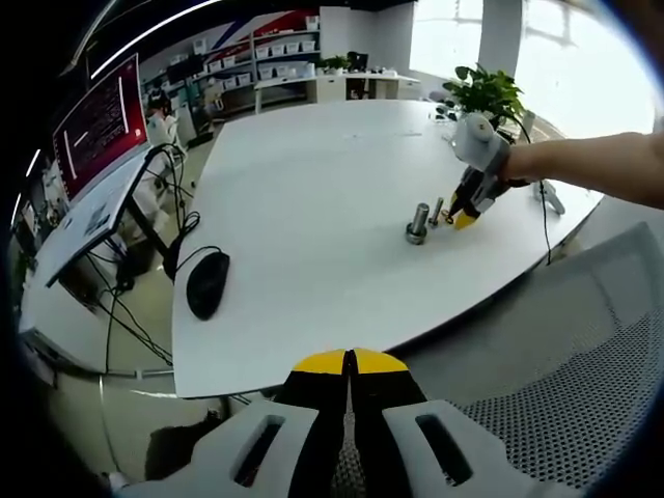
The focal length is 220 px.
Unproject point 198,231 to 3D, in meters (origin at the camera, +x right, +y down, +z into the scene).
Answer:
(-0.303, -0.041, 0.384)

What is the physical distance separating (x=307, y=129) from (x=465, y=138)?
0.636 meters

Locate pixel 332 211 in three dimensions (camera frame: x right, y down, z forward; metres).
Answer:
(-0.021, -0.076, 0.407)

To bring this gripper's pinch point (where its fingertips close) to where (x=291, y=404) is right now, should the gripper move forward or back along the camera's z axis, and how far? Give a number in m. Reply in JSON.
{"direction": "back", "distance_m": 0.061}

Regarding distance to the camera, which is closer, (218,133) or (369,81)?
(369,81)

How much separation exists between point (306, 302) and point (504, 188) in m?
0.350

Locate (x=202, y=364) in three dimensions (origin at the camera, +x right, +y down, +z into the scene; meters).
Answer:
(-0.193, 0.155, 0.225)

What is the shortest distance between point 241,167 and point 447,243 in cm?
55.6

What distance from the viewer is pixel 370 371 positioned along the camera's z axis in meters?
0.083

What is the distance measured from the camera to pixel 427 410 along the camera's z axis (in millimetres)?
54

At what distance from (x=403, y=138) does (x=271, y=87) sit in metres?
4.860

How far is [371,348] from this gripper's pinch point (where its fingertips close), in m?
0.147

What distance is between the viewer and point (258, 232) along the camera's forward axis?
14.76 inches

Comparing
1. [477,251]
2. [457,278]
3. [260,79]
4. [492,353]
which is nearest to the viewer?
[492,353]

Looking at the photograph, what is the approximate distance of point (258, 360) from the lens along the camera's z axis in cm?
23.6

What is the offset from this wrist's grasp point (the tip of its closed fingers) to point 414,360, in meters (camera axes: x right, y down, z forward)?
(0.091, 0.085, 0.115)

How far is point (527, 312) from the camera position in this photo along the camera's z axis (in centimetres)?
26.2

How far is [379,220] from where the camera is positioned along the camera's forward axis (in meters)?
0.389

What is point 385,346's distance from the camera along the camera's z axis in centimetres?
24.9

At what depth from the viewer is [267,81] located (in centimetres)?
261.9

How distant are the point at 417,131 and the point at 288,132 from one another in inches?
18.98

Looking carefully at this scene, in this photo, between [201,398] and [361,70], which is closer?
[201,398]

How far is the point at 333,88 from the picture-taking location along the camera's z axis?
243.3 centimetres

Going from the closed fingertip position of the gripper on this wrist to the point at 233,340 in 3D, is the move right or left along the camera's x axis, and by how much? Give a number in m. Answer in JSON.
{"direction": "left", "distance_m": 0.145}

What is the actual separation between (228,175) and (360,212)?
0.390 metres

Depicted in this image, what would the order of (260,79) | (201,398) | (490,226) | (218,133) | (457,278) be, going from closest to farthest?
(201,398) → (457,278) → (490,226) → (218,133) → (260,79)

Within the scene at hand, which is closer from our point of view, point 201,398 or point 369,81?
point 201,398
